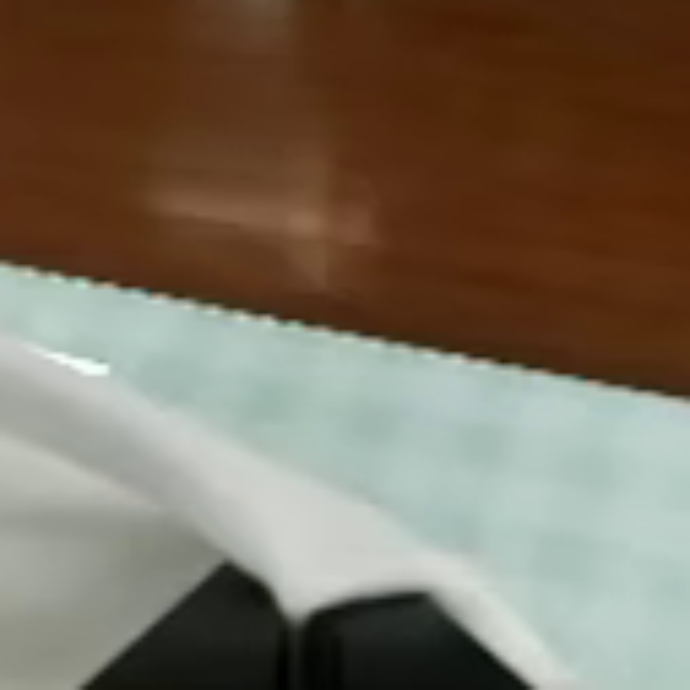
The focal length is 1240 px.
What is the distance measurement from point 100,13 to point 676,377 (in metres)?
0.689

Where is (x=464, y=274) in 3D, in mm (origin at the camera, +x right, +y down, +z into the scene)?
(94, -56, 990)

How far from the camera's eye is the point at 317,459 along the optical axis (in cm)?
86.1

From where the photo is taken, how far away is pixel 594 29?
119.7cm

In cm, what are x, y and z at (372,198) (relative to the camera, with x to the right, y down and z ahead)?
(2.3, -12.4, 104.9)

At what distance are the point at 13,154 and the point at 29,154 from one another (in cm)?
1.5

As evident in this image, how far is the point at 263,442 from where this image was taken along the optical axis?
87.2cm

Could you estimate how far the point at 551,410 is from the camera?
0.883 meters

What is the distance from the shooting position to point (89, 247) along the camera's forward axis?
1.021 metres

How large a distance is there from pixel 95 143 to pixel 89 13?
209 mm

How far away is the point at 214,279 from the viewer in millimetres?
993

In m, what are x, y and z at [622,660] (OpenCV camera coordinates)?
(0.166, 0.190, 0.763)

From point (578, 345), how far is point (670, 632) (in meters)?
0.243

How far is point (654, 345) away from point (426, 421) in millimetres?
190

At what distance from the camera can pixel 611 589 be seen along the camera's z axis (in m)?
0.792

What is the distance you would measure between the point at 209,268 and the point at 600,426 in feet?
1.097

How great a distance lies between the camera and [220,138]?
110.8 cm

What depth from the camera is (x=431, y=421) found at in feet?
2.885
